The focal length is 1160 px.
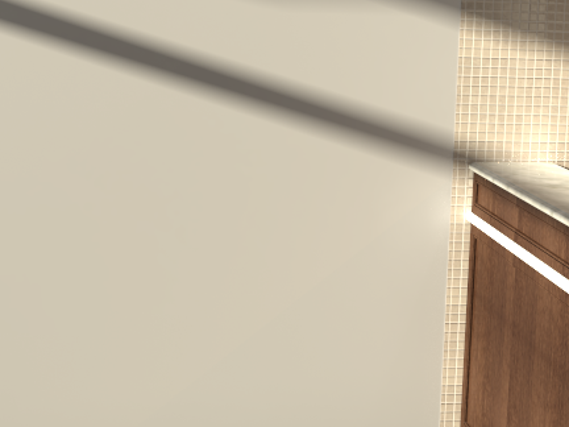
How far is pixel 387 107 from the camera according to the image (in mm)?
4088

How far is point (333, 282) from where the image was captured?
13.8ft

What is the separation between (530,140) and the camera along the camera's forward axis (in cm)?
418

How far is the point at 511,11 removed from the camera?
13.4ft

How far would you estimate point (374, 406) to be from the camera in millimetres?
4311

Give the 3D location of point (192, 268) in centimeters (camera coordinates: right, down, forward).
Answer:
(-32, 19, 411)

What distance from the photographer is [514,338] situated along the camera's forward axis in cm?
380

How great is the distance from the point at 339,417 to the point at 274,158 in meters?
0.98

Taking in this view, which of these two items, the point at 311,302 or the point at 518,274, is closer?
the point at 518,274

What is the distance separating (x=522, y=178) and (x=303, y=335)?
0.97m

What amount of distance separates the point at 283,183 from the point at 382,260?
458mm

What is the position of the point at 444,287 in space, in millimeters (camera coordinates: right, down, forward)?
(579, 265, 4254)

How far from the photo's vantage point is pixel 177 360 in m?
4.17

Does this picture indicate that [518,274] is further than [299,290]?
No

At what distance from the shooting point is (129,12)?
390cm

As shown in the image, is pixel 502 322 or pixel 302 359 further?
pixel 302 359

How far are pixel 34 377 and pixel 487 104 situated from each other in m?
1.85

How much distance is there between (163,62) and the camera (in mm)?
3949

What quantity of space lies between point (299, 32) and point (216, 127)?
0.44 m

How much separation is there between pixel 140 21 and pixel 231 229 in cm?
79

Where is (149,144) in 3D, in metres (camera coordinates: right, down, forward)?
(-0.46, -0.24, 4.00)
